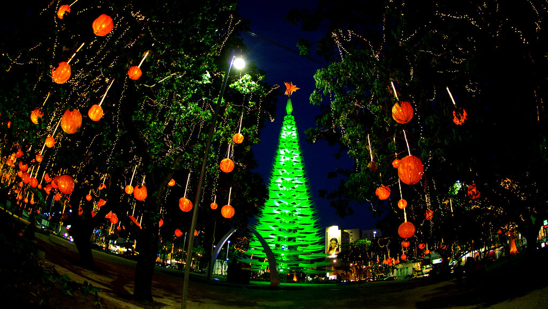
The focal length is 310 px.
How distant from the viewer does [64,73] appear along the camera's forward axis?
6.77 metres

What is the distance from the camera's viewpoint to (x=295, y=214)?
25.7 metres

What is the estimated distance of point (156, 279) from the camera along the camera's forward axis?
18.5 metres

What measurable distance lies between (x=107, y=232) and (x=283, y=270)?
25.9 metres

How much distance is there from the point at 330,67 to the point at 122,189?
1183 centimetres

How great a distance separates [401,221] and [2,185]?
25136 millimetres

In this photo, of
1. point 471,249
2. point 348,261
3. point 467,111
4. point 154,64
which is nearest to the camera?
point 467,111

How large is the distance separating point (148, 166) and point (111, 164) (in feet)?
4.42

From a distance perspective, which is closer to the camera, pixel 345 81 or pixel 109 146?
pixel 109 146

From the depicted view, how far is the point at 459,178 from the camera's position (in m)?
11.2

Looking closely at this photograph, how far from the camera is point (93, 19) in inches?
281

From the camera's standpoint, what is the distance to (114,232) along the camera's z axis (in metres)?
39.0

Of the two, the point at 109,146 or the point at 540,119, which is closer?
the point at 540,119

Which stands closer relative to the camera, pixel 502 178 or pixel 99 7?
pixel 99 7

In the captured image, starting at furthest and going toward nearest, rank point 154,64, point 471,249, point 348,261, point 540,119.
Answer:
point 348,261
point 471,249
point 154,64
point 540,119

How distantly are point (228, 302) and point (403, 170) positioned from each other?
929 cm

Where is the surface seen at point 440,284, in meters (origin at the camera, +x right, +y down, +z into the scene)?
(10.62, 8.28, 20.00)

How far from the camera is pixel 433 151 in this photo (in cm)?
1069

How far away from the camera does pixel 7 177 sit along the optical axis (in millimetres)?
17766

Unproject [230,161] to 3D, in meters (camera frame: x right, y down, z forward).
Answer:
(-1.51, 0.23, 10.77)

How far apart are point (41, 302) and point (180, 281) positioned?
16482 millimetres

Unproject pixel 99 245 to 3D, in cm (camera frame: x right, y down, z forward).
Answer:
(-3218, 1678, 5797)

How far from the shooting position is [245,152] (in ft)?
50.5
